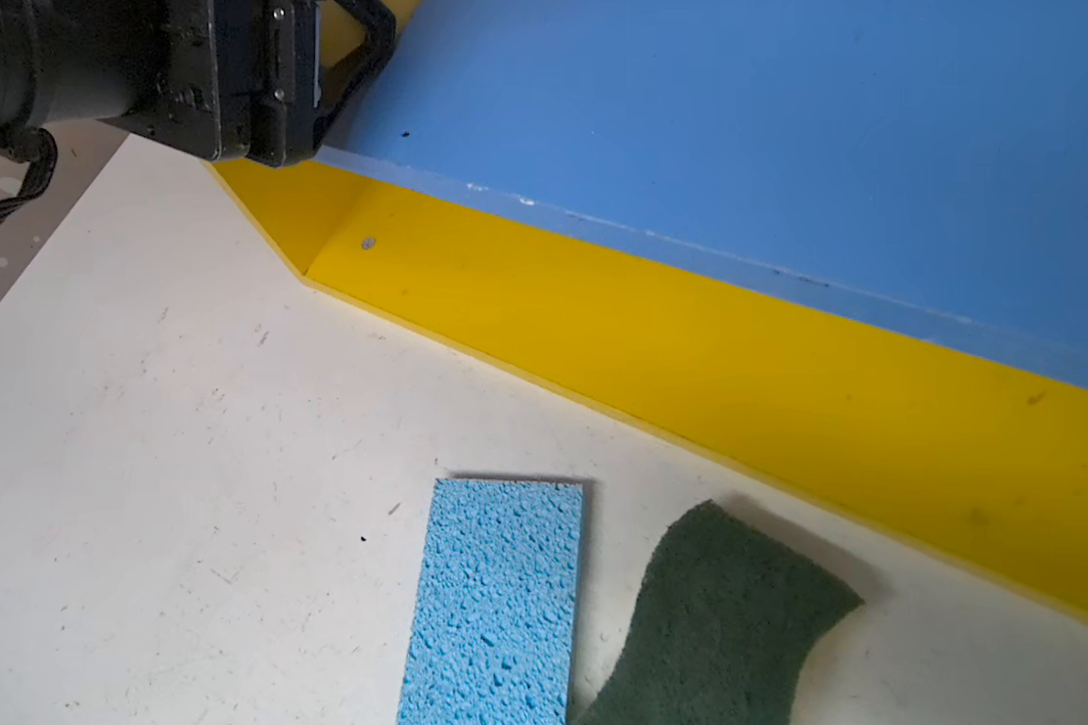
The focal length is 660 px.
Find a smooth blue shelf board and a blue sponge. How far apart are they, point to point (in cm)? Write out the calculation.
Smooth blue shelf board: at (994, 96), depth ≈ 17.7 cm
Blue sponge: at (492, 626), depth ≈ 29.2 cm
Offset across the image ≈ 21.1 cm
Depth offset = 29.2 − 17.7 = 11.5 cm
Straight-line distance = √(offset across the image² + depth offset²) = √(21.1² + 11.5²) = 24.0 cm
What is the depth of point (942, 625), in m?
0.251
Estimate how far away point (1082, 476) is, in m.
0.246
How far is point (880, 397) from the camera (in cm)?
28.2
